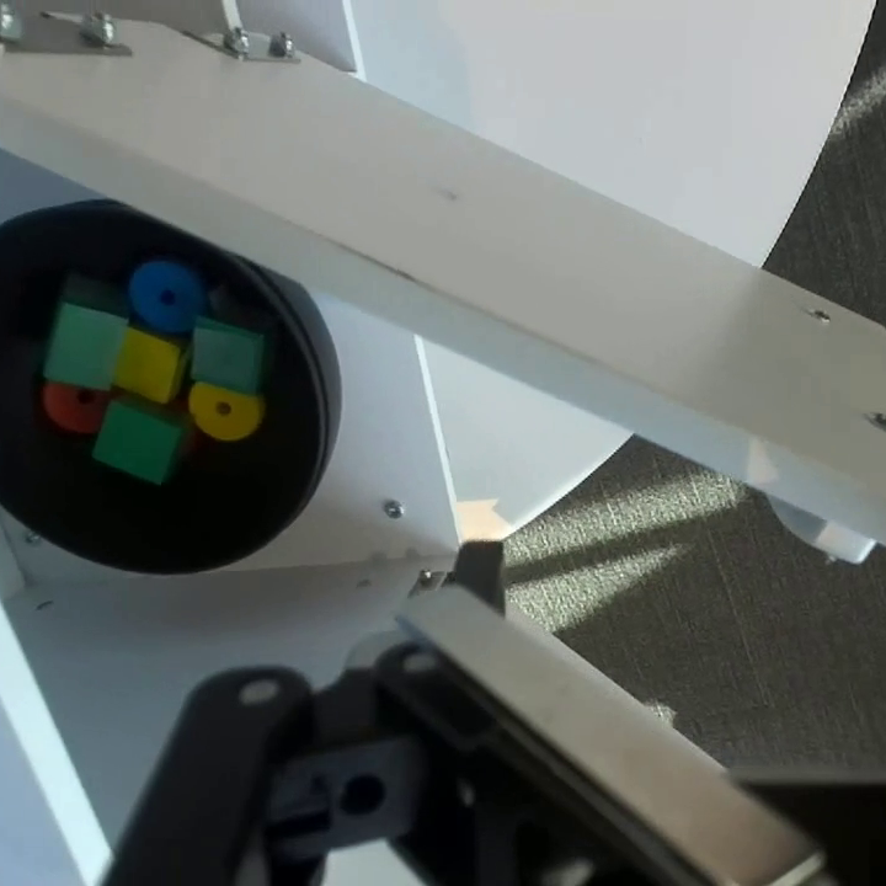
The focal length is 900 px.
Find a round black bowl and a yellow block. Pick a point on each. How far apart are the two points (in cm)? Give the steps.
Round black bowl: pixel (188, 524), depth ~ 43.6 cm
Yellow block: pixel (150, 364), depth ~ 42.8 cm
Gap in the image plane ~ 7.8 cm
Depth gap = 43.6 - 42.8 = 0.8 cm
Straight-line distance = sqrt(gap in the image plane**2 + depth gap**2) = sqrt(7.8**2 + 0.8**2) = 7.8 cm
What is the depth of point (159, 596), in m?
0.501
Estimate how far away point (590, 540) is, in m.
1.409
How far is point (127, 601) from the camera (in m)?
0.500
